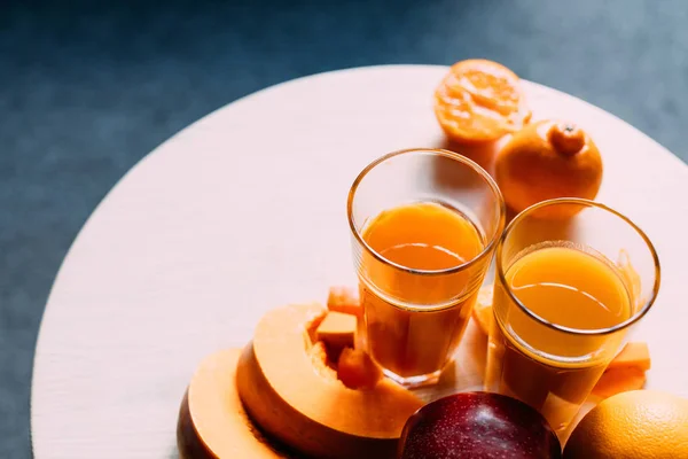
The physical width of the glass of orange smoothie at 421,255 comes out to 8 centimetres.
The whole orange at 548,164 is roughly 6 centimetres across.
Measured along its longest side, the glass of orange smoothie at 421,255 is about 13 centimetres.
